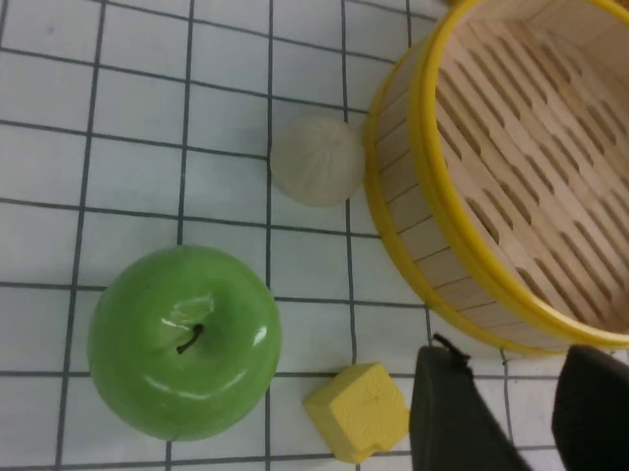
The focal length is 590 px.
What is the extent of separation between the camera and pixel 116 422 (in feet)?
0.862

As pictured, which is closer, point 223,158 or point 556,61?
point 223,158

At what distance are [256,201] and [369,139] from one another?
0.263ft

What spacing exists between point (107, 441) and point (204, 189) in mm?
131

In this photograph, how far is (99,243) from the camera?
0.280 metres

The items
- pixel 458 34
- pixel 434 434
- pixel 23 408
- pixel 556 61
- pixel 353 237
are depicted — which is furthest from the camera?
pixel 556 61

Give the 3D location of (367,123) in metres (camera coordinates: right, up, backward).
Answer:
(0.031, 0.067, -0.357)

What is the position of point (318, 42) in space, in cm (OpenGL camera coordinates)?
(0.2, 11.8, -36.5)

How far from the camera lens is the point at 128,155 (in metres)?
0.298

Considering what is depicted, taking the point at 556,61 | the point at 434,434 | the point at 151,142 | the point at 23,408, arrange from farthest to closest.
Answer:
1. the point at 556,61
2. the point at 151,142
3. the point at 23,408
4. the point at 434,434

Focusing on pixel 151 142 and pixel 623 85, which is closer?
pixel 151 142

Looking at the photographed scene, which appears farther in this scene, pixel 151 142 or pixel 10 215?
pixel 151 142

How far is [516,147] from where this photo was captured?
0.365m

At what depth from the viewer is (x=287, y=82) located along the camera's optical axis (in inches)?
13.68

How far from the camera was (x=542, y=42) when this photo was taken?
400 millimetres

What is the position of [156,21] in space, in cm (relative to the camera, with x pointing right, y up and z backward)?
(-8.8, 11.9, -32.6)

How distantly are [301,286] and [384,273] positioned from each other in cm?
5.2

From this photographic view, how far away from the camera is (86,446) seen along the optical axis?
25.5 centimetres

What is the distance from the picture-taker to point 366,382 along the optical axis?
277mm

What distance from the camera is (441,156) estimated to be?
290 millimetres

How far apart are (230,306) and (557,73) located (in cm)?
28.7

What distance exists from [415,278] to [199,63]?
170 millimetres

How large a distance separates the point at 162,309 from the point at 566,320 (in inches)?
7.56
